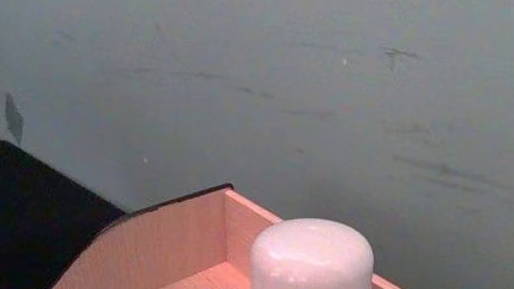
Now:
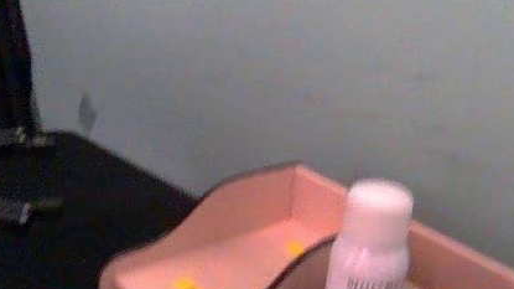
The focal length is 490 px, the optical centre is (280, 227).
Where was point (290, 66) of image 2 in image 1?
[223, 50]
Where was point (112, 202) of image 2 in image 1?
[26, 231]
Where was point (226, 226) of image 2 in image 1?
[125, 285]
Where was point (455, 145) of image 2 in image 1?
[448, 155]
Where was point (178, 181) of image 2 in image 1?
[114, 198]
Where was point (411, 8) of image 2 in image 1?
out of view
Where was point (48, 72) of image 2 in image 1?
out of view
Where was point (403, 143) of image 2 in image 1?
[375, 152]
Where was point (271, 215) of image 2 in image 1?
[196, 260]
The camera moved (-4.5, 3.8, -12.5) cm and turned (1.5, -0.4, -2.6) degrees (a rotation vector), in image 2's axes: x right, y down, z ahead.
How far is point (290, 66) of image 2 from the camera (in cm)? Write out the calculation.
Same point in image 1: (223, 50)
Lens distortion: small
Without the rotation = (223, 50) rotated by (-1.5, 0.4, 2.6) degrees = (235, 62)
Disparity in x = 235 − 290 = -55 px
Pixels from centre = 235 − 280 = -45 px
Depth = (focal length × move right − pixels from centre × move ahead) / disparity = (490 × (-4.5) − (-45) × (-12.5)) / (-55) = (-2205 − 562.5) / (-55) = -2767.5 / (-55) = 50.3 cm
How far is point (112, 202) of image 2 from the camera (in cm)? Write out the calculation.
Same point in image 1: (26, 231)
Lens distortion: small
Without the rotation = (26, 231) rotated by (-1.5, 0.4, 2.6) degrees = (30, 232)
Disparity in x = 30 − 112 = -82 px
Pixels from centre = 30 − 280 = -250 px
Depth = (focal length × move right − pixels from centre × move ahead) / disparity = (490 × (-4.5) − (-250) × (-12.5)) / (-82) = (-2205 − 3125) / (-82) = -5330 / (-82) = 65.0 cm
